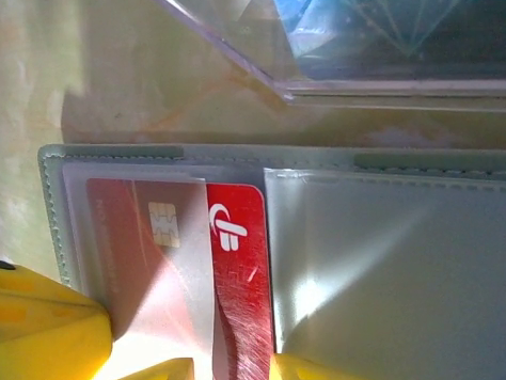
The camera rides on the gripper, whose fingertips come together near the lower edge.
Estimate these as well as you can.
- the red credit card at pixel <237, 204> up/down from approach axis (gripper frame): 4 centimetres up
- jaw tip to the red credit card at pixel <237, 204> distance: 4 centimetres
